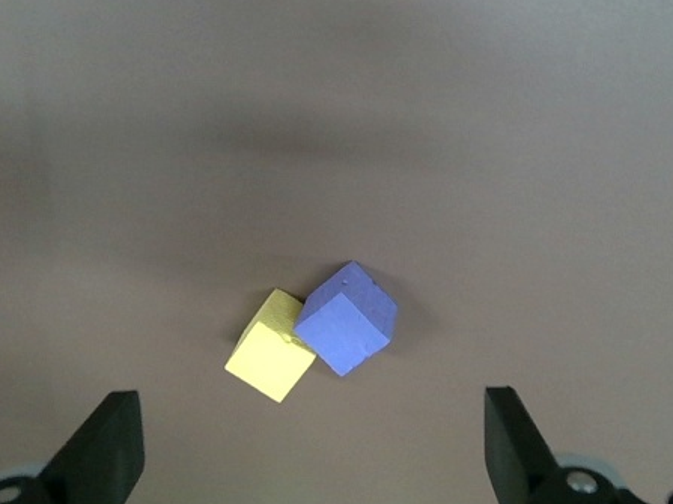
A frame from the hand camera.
lateral offset of the purple block @ [347, 318] from the gripper fingers (cm)? Reply in plain English.
Close to 0.9 centimeters to the right.

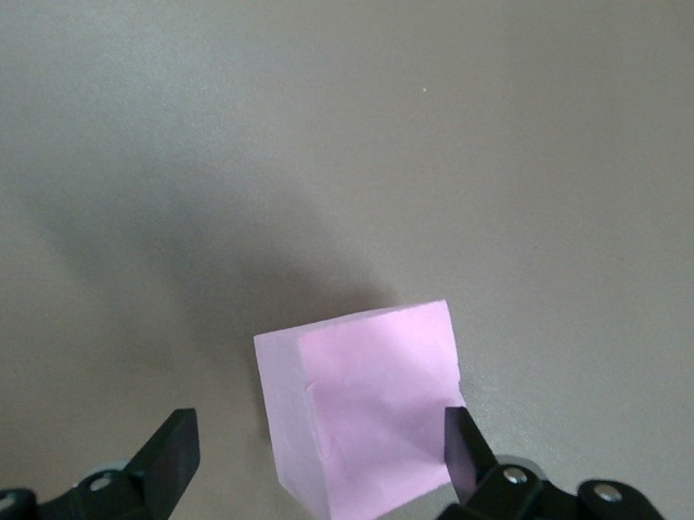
lateral offset of the pale pink block from the gripper fingers (cm)? Reply in plain English.
Close to 1.4 centimeters to the right.

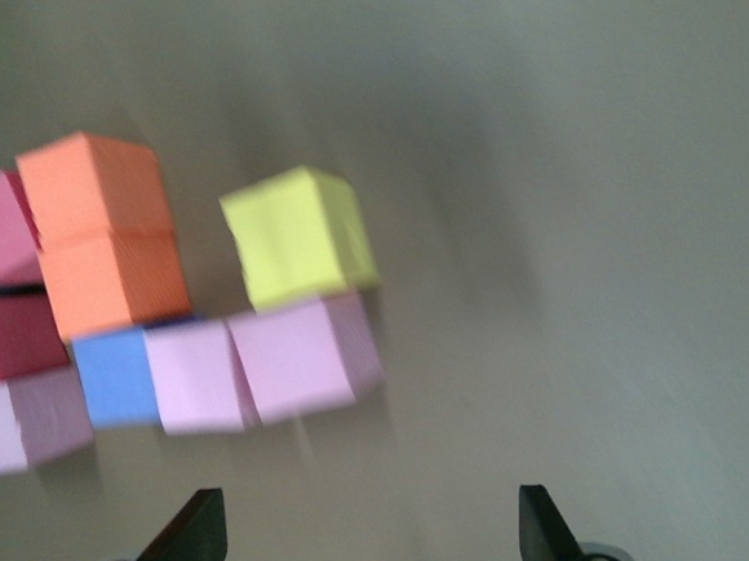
lateral offset of the yellow cube @ [295, 222] from the gripper fingers (cm)? Reply in plain English.
Close to 5.0 centimeters to the left.

